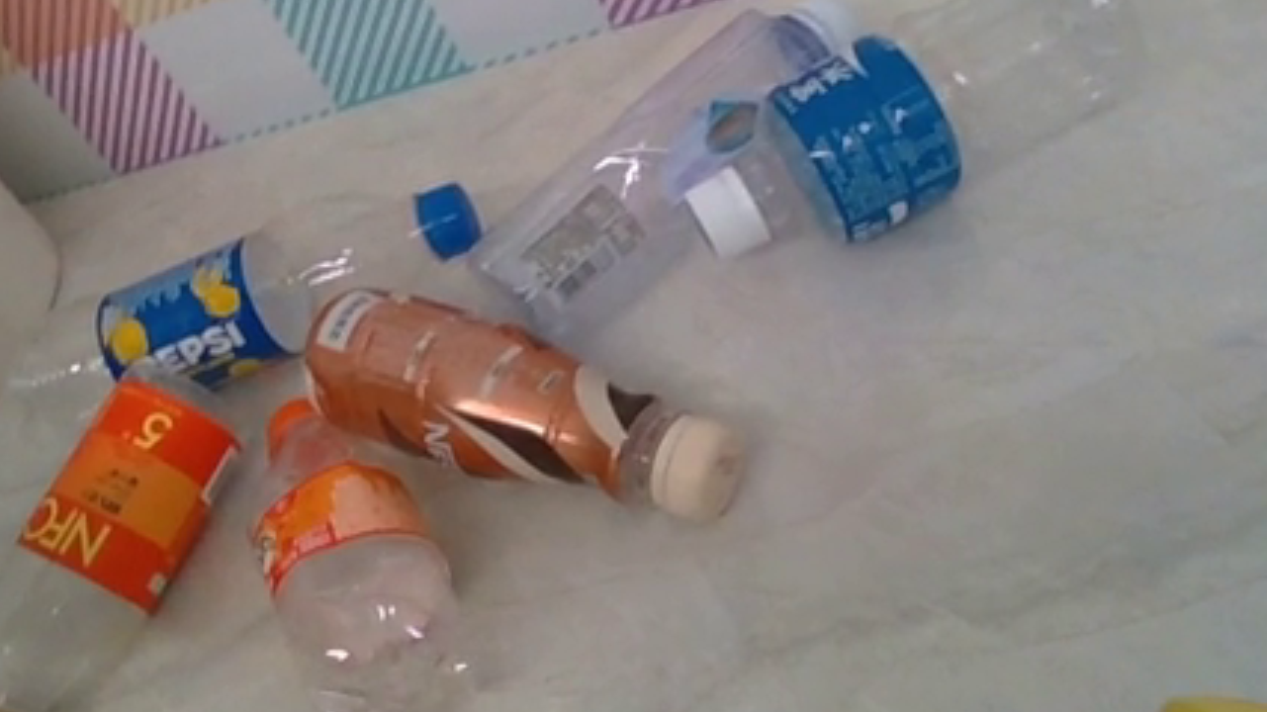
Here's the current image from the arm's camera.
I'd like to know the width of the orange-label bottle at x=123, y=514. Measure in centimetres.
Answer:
5.7 cm.
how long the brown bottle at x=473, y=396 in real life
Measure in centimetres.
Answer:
16.4 cm.
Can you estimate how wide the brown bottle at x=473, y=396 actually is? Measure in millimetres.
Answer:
47 mm.
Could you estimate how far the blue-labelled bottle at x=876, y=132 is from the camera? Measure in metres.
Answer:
0.391 m.
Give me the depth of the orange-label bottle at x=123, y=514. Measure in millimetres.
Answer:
442 mm.
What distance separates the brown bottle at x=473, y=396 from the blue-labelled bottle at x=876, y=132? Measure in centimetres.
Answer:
16.2 cm.
